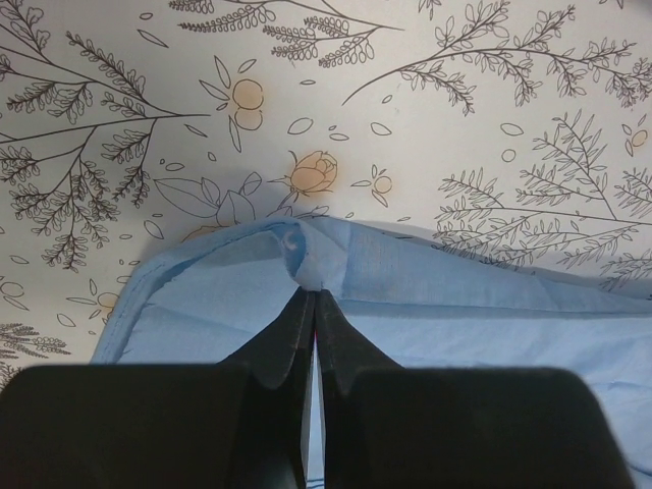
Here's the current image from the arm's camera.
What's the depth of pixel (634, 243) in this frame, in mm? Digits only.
209
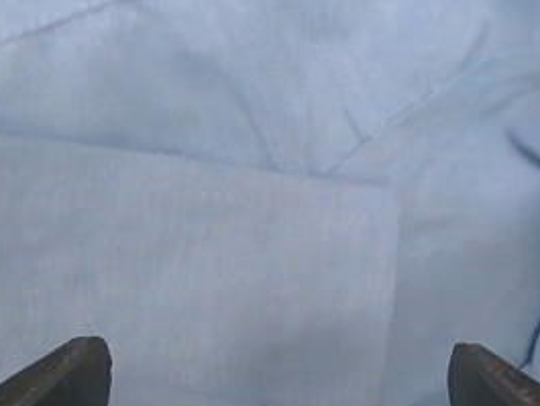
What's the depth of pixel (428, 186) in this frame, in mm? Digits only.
215
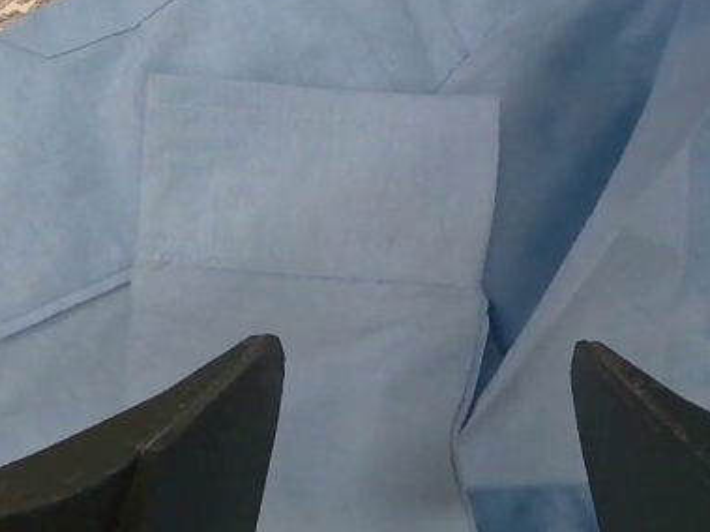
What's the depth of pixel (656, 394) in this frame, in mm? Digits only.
107
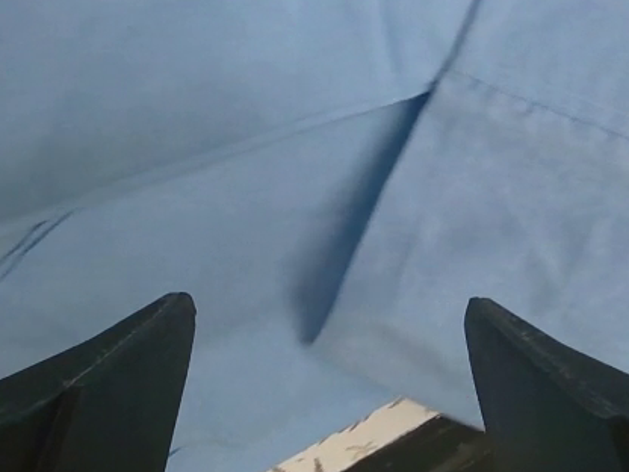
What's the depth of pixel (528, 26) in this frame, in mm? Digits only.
214
